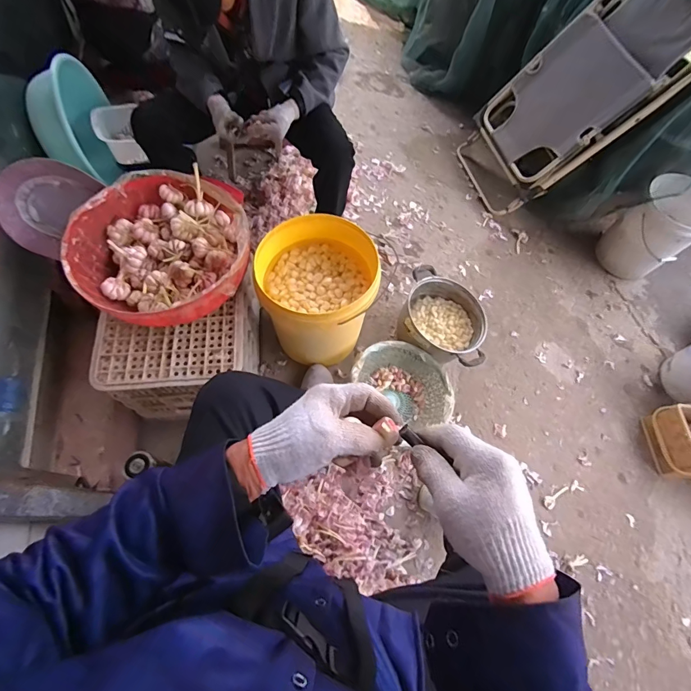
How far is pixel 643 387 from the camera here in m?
1.839

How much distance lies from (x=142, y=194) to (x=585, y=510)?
5.911 feet

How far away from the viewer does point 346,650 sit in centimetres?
38.8

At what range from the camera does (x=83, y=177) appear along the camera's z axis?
1.198 m

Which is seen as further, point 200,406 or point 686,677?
point 686,677

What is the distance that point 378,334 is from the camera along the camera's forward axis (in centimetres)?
148.9

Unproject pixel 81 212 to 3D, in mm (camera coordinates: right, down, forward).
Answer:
(-685, -346, 1007)

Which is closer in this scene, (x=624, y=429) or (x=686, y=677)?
(x=686, y=677)

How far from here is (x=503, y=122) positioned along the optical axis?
2.195 meters

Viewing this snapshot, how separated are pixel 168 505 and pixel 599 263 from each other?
8.607 ft

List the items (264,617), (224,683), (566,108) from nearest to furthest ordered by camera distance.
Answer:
(224,683) < (264,617) < (566,108)

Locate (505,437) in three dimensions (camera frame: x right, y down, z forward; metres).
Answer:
(0.596, 0.342, 1.448)

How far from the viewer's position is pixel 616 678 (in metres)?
1.168

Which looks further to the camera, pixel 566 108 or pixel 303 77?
pixel 566 108

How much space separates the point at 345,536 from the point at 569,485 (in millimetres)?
882

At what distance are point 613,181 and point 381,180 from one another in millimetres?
1129

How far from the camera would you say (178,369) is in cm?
100.9

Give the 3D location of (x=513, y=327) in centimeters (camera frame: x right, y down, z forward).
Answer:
(75.1, -8.2, 173.5)

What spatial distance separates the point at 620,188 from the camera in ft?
6.299

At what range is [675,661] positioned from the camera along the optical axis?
4.134 feet

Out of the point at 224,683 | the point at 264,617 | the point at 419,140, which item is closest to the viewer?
the point at 224,683

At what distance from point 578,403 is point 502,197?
1422 mm

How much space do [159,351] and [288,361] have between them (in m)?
0.428
